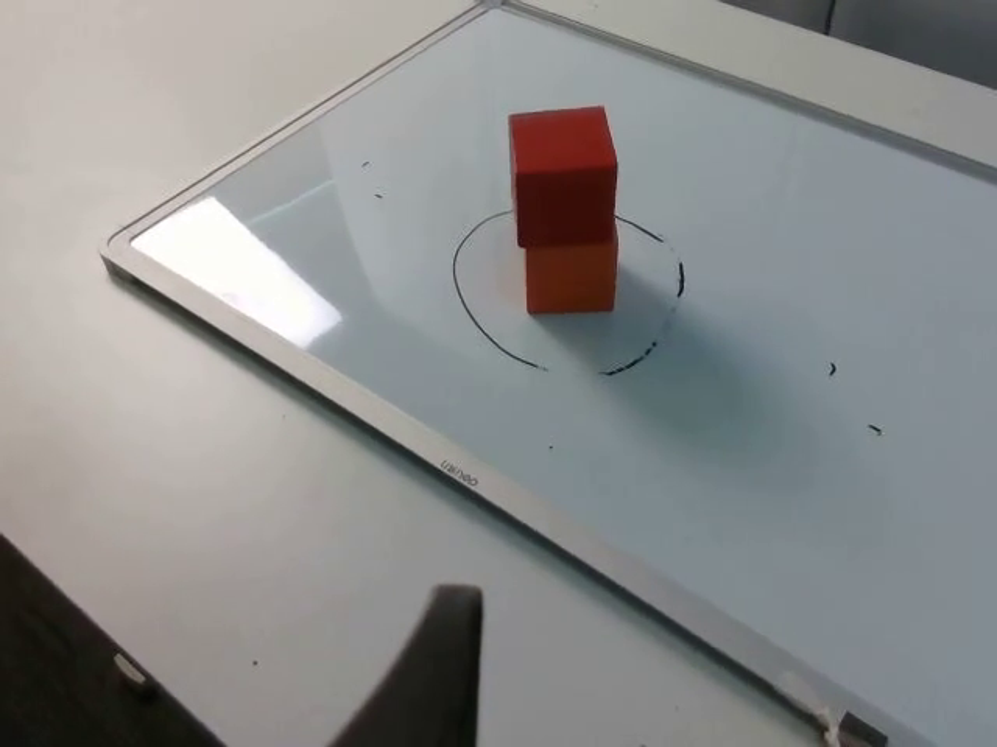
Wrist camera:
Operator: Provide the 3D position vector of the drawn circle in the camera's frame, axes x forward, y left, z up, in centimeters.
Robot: 51.7, -5.8, 3.1
